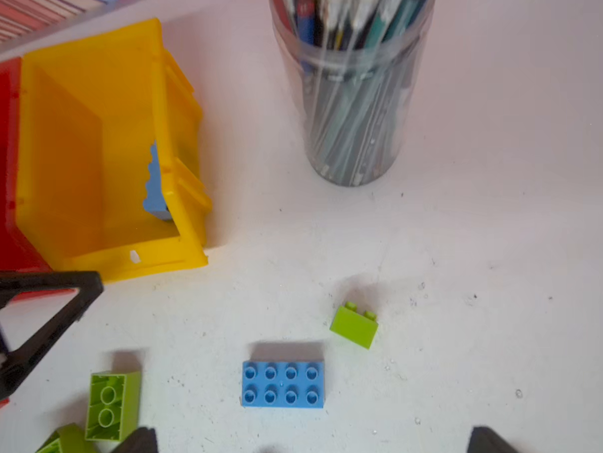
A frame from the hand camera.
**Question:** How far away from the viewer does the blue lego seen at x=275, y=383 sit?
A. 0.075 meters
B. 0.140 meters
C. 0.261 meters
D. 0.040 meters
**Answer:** C. 0.261 meters

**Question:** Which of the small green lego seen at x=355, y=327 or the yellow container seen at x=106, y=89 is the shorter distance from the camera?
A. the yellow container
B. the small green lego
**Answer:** B. the small green lego

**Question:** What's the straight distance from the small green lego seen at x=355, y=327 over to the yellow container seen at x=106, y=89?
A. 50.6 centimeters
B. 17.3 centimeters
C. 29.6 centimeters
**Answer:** C. 29.6 centimeters

